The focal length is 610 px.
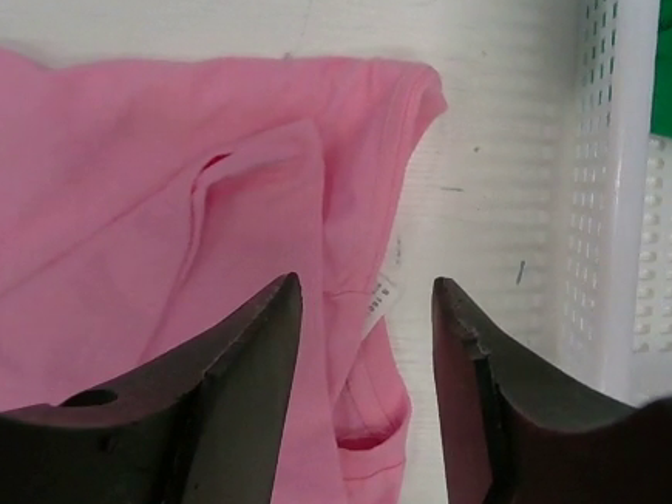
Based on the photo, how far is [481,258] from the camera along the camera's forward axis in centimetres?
29.0

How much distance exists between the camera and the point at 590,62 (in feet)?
0.828

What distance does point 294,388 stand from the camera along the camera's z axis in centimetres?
28.2

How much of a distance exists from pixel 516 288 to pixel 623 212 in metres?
0.117

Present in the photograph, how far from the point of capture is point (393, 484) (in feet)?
0.980

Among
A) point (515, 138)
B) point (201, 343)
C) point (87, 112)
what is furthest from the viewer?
point (515, 138)

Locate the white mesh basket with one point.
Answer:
(598, 153)

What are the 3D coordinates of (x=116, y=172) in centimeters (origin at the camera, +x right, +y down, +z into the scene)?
(-9.3, -3.4, 26.5)

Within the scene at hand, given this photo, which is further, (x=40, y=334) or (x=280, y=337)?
(x=40, y=334)

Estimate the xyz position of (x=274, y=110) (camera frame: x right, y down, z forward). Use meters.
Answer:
(-0.027, -0.063, 0.268)

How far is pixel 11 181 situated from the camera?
0.261 metres

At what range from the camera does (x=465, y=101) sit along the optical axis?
27.8 centimetres

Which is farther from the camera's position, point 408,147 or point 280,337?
point 408,147

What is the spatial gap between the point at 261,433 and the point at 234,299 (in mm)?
170

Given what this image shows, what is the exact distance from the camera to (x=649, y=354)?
304mm

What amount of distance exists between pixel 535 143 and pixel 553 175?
0.74 inches

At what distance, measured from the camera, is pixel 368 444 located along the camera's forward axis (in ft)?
0.968
